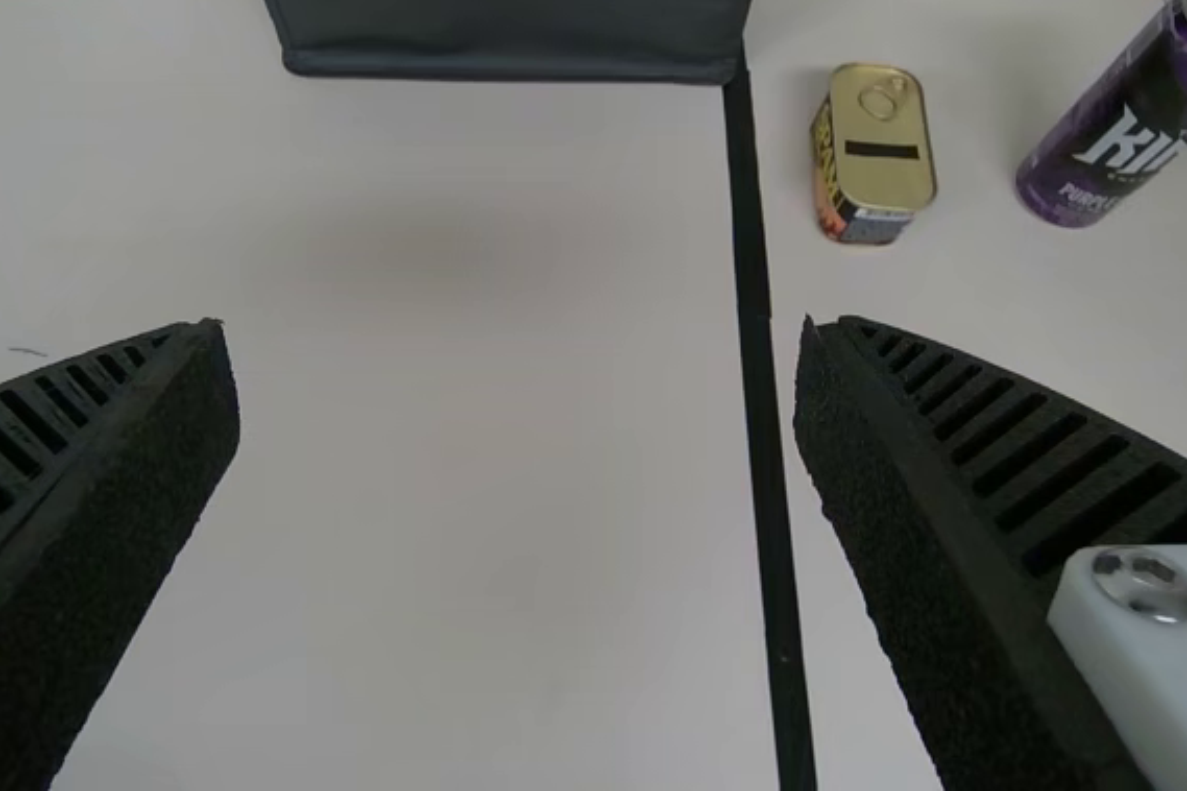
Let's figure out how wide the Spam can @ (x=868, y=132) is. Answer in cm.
Roughly 6.4 cm

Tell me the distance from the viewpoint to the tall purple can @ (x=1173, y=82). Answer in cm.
Roughly 38.9 cm

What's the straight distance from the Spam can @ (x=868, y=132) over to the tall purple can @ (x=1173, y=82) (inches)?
Roughly 5.7 in

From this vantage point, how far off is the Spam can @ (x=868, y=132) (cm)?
Roughly 47.5 cm

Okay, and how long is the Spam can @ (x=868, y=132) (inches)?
Roughly 4.3 in

